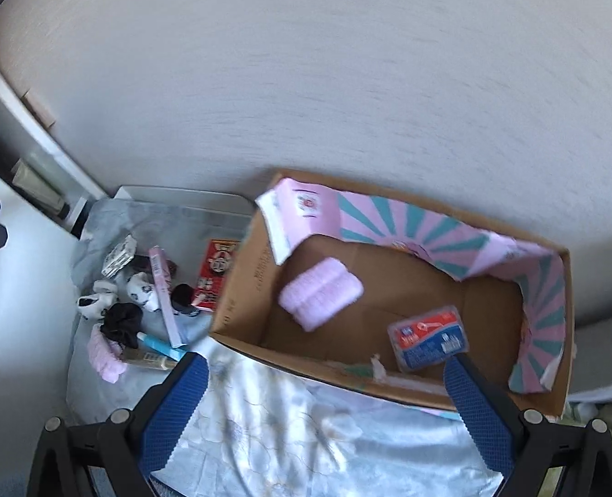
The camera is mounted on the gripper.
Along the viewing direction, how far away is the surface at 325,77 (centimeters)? 16.9cm
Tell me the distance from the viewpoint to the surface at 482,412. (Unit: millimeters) 64mm
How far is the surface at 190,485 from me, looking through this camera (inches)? 8.9in
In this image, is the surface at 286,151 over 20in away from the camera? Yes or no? no
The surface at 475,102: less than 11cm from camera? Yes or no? no
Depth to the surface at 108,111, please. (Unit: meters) 0.241m
